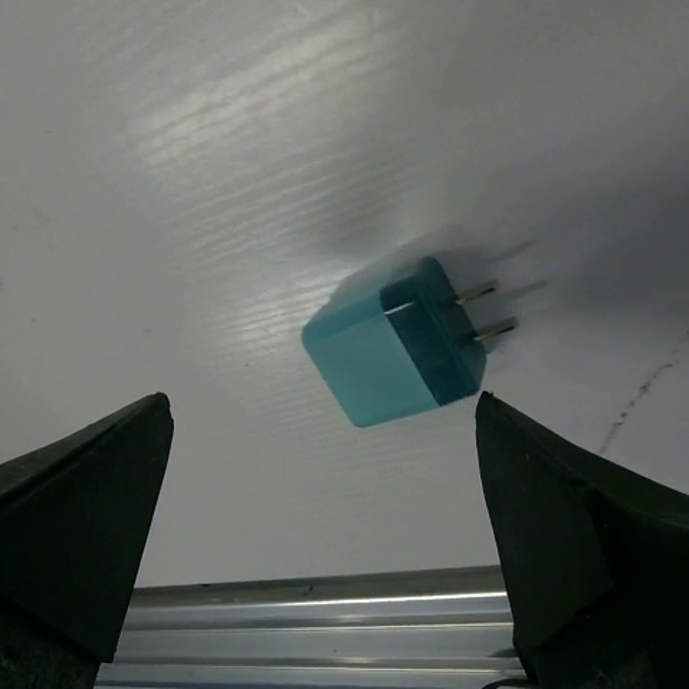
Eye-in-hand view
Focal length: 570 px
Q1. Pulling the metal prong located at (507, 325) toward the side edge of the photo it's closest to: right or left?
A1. right

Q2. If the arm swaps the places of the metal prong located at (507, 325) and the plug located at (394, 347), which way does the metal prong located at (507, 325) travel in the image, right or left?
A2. left

